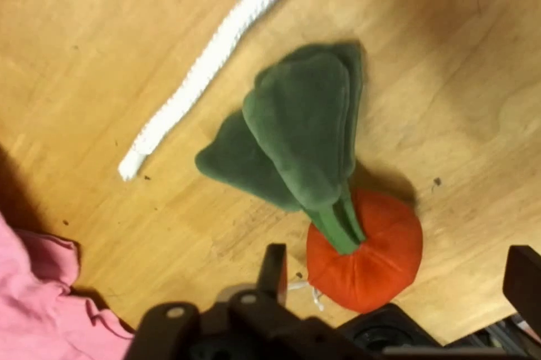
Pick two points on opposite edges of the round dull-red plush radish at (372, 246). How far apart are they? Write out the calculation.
True size ~ 8.2 cm
Edge pixels: (317, 288), (415, 214)
Apparent size = sqrt((415 - 317)**2 + (288 - 214)**2) = 123 px
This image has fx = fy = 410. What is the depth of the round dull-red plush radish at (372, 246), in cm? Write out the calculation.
Depth = focal length * true size / apparent size = 410 * 8.2 / 123 = 27.3 cm
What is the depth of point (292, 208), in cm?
24.9
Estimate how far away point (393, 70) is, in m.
0.247
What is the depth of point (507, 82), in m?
0.246
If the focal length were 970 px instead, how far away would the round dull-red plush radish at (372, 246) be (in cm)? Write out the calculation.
Depth = focal length * true size / apparent size = 970 * 8.2 / 123 = 64.7 cm
